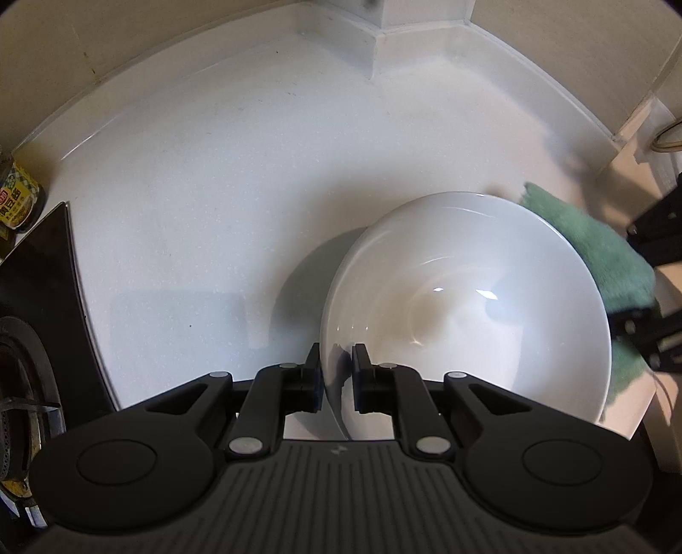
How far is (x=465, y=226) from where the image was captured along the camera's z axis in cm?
16.6

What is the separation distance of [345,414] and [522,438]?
0.09 metres

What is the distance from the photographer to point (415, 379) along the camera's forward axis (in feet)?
0.29

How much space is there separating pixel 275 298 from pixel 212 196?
0.370ft

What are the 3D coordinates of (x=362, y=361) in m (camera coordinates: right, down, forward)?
(0.010, 0.035, 0.109)

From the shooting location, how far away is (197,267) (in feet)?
0.65

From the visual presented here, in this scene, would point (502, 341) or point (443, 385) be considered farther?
point (502, 341)

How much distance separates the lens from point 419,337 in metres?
0.18

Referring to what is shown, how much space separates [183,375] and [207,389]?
13.7 centimetres

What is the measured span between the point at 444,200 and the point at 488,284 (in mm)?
78

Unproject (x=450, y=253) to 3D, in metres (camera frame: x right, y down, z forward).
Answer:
(0.079, -0.020, 0.176)

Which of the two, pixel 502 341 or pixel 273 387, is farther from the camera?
pixel 502 341

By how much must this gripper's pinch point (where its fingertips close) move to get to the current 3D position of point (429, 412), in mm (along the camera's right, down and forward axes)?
(26, 3, -65)

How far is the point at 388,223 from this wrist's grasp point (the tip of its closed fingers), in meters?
0.08

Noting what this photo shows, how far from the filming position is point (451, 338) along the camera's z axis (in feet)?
0.59

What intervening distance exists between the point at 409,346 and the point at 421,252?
0.214ft

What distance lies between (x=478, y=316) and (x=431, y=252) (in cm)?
6.6

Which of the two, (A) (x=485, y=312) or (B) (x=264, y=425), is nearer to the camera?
(B) (x=264, y=425)

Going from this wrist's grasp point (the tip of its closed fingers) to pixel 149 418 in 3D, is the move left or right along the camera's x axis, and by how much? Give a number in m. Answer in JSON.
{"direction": "left", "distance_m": 0.054}

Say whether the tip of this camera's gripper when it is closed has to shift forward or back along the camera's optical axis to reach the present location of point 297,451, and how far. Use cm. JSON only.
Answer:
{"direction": "back", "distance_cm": 7.7}

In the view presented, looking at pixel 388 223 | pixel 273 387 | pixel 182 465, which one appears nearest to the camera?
pixel 182 465

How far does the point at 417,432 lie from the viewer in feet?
0.19

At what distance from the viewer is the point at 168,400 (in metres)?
0.07

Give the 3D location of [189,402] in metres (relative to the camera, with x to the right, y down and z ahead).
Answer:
(-0.051, 0.041, 0.072)

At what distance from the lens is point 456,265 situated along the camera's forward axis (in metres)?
0.18

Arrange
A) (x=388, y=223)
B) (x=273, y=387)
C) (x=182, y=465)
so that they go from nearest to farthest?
(x=182, y=465)
(x=273, y=387)
(x=388, y=223)

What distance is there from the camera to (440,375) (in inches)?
6.93
